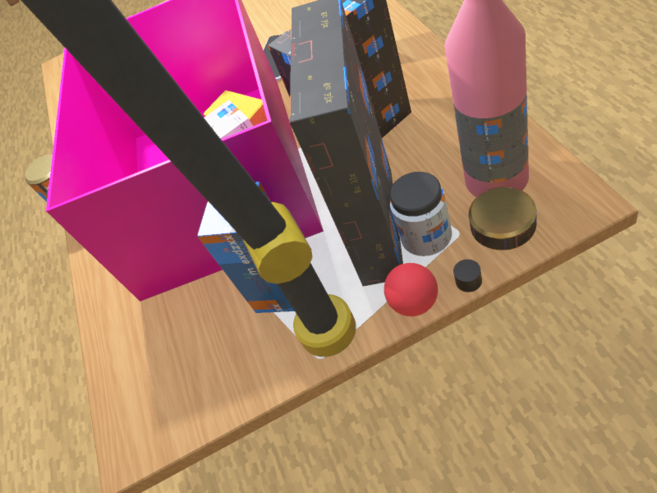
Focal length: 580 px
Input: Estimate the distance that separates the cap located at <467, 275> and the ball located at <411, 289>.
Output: approximately 82 mm
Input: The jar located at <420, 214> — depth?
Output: approximately 718 mm
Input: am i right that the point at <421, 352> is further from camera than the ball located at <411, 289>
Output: yes
